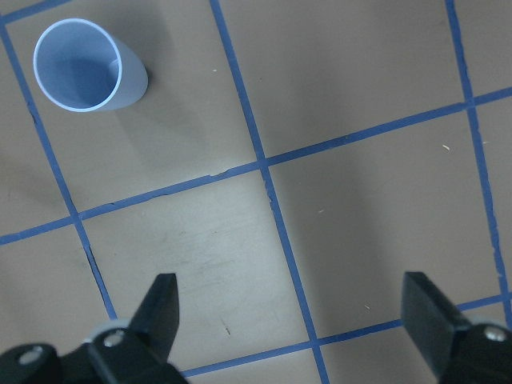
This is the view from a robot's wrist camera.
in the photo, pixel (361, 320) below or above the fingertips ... Below.
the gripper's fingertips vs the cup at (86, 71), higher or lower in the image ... Lower.
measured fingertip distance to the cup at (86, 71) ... 35 cm.
